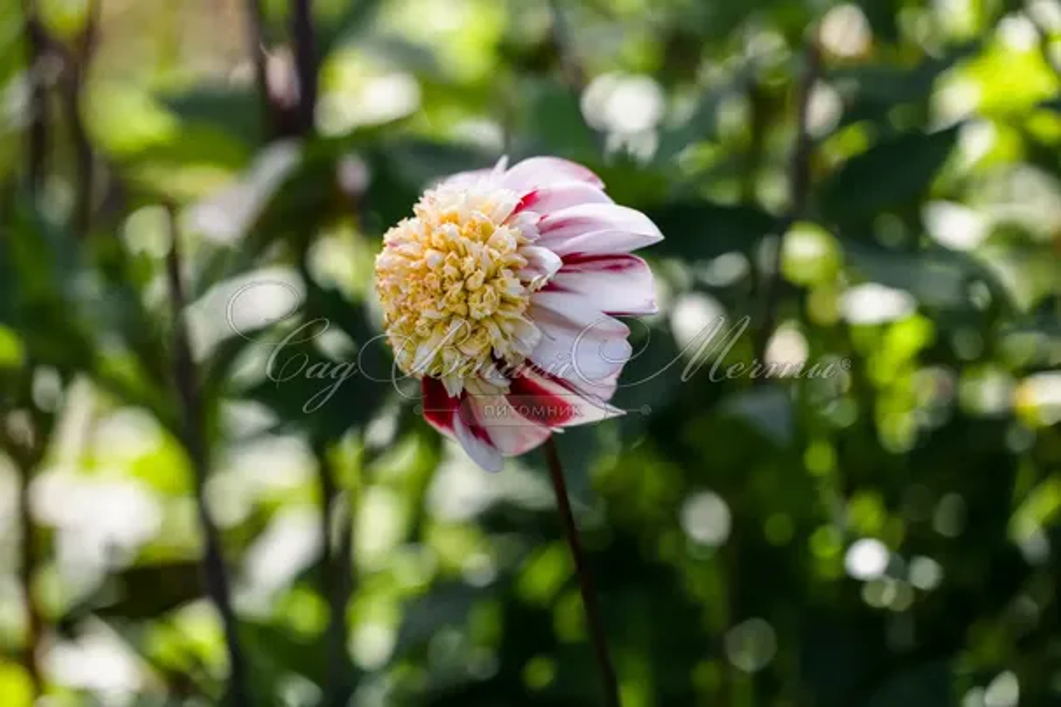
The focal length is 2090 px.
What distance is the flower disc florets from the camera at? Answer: 48.6 centimetres
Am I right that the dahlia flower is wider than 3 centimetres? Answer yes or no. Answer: Yes
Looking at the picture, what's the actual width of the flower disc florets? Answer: 4.5 centimetres
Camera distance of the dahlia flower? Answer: 48.4 centimetres
